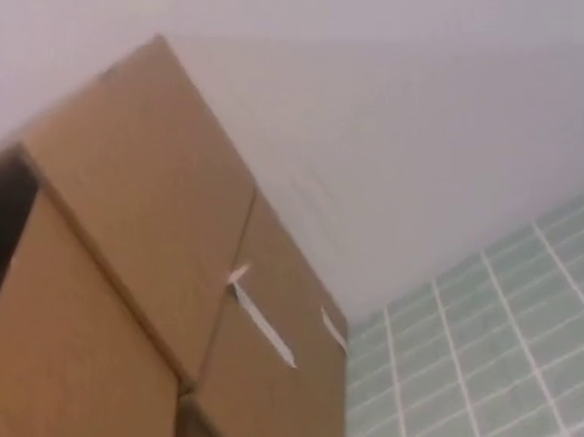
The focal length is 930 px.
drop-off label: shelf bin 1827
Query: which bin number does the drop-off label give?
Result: it gives bin 1827.
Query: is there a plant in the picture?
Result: no, there isn't.
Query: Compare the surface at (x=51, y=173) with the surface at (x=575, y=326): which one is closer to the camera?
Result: The surface at (x=51, y=173).
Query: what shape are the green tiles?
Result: they're rectangular.
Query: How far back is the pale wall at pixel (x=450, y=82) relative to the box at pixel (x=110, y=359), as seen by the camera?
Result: 311 mm.
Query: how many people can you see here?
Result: there are zero people in view.
